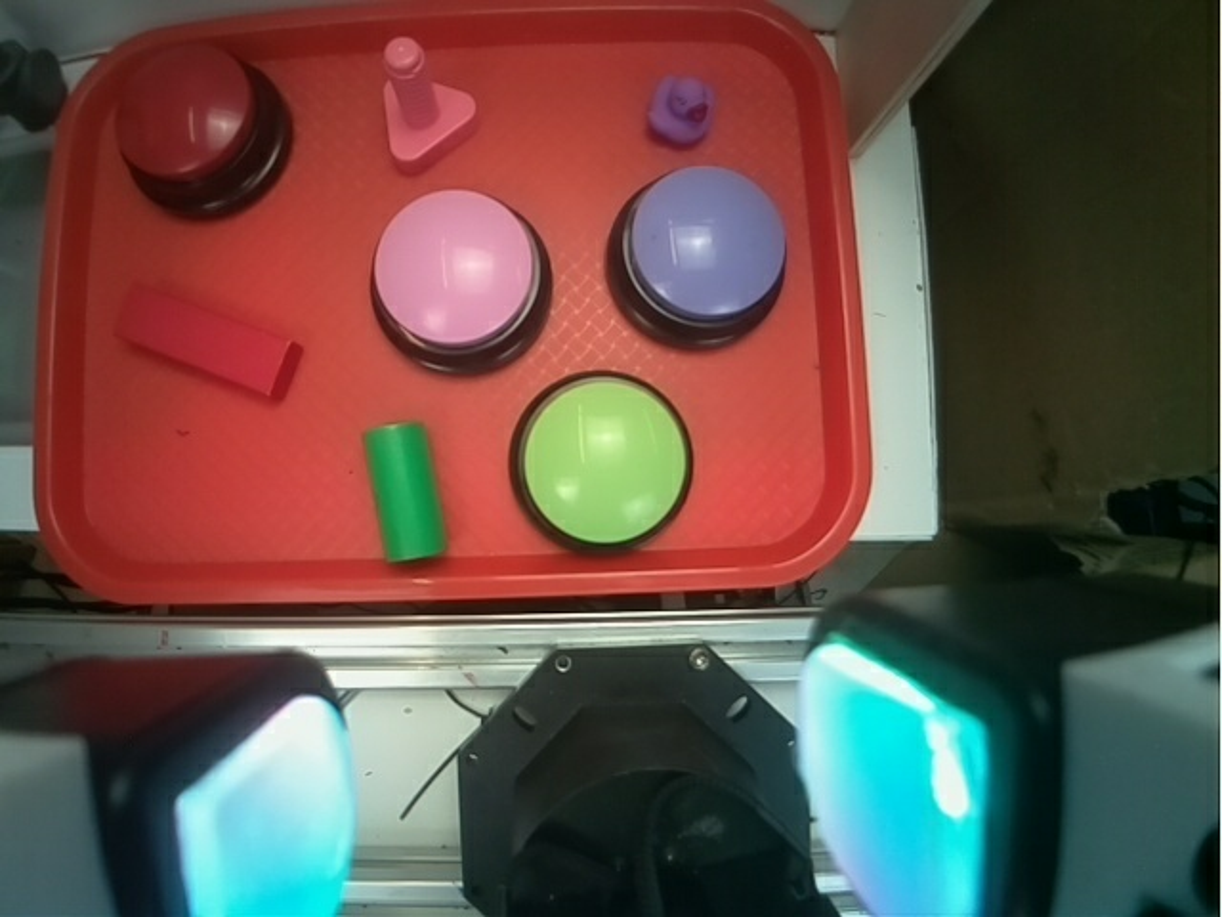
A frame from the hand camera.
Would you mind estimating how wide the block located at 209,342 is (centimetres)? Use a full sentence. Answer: The real-world width of the block located at 209,342 is close to 3 centimetres.
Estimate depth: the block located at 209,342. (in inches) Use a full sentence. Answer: Looking through the camera, the block located at 209,342 is about 12 inches away.
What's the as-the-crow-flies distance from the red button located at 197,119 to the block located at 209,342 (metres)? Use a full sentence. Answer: Measured in 3D, the distance from the red button located at 197,119 to the block located at 209,342 is 0.11 metres.
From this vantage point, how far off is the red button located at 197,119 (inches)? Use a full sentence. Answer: In this image, the depth of the red button located at 197,119 is roughly 11 inches.
